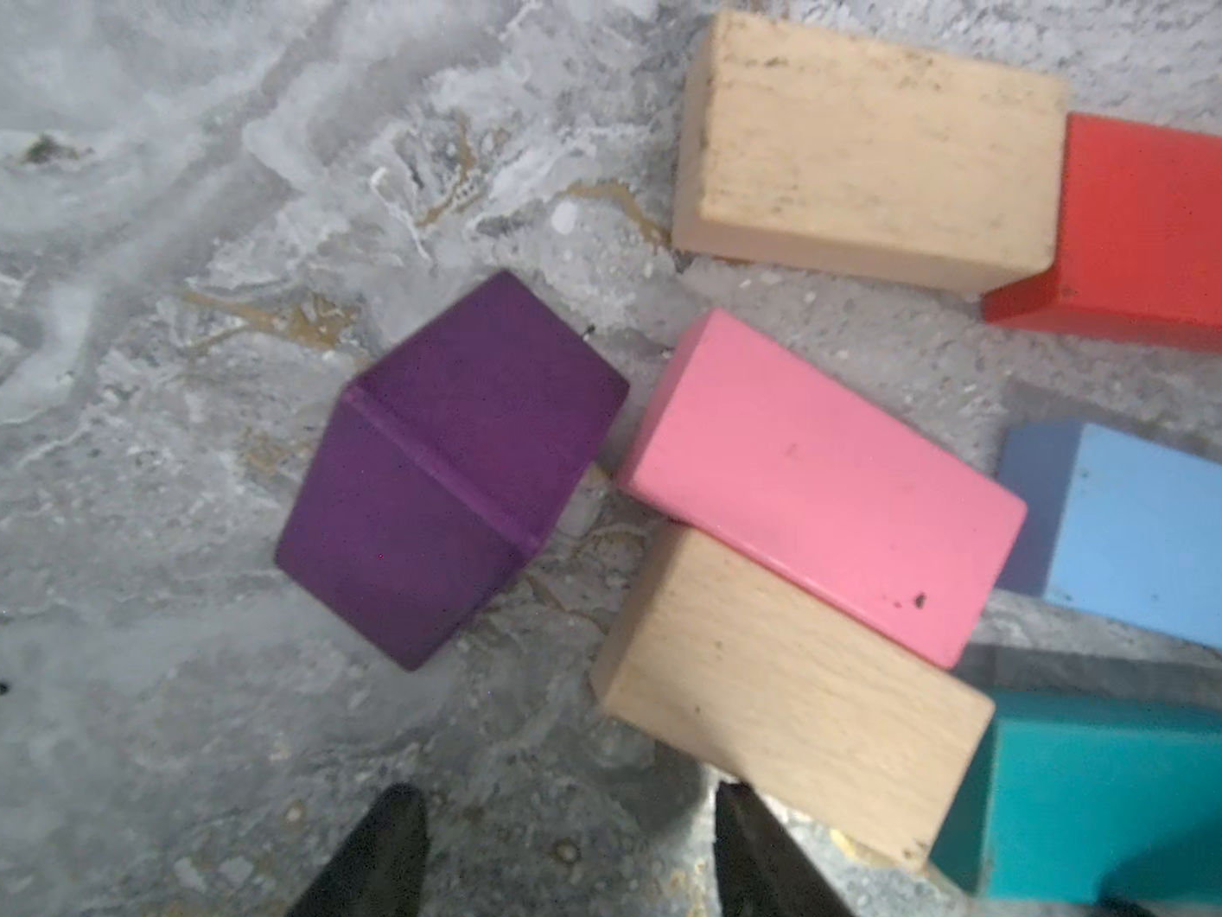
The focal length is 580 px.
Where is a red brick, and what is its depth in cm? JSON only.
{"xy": [1210, 232], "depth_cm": 9.6}
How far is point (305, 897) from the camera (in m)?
0.071
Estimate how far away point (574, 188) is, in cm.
9.8
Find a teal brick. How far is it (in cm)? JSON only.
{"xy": [1121, 792], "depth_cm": 9.7}
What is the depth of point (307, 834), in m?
0.097
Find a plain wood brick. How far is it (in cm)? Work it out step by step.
Pixel: (788, 690)
Endpoints: (746, 781), (842, 613)
Apparent size = √((842 − 746)² + (781 − 613)²) = 193 px
Real size ≈ 2.8 cm
Distance from the camera = focal length × real size / apparent size = 580 × 2.8 / 193 = 8.4 cm
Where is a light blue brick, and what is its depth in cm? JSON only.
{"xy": [1201, 549], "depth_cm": 9.8}
